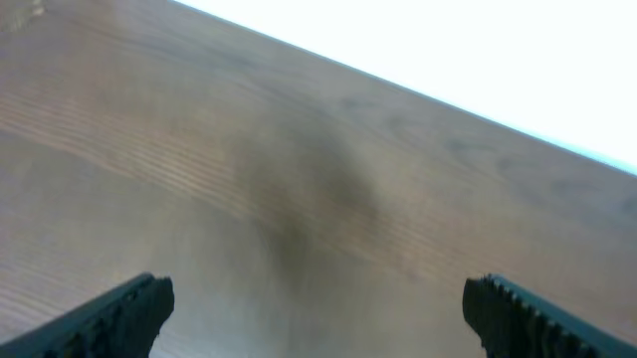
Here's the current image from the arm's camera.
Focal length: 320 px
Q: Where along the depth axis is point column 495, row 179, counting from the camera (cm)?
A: Point column 495, row 179 sits 54.1 cm from the camera.
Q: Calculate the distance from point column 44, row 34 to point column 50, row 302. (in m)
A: Measured point to point, point column 44, row 34 and point column 50, row 302 are 0.423 m apart.
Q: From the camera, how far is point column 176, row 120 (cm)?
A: From the lens, point column 176, row 120 is about 47.6 cm away.
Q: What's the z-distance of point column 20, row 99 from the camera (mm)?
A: The distance between the lens and point column 20, row 99 is 444 mm.
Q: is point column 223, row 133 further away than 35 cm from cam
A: yes
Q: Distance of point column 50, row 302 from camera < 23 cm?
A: no
